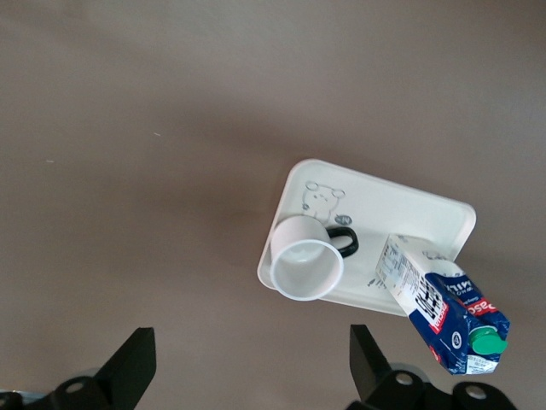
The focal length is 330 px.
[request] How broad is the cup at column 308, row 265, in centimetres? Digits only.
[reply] 10.3
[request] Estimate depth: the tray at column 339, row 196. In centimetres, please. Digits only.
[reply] 48.2
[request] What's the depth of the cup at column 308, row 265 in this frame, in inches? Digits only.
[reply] 20.5
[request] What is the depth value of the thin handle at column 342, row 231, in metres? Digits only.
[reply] 0.496
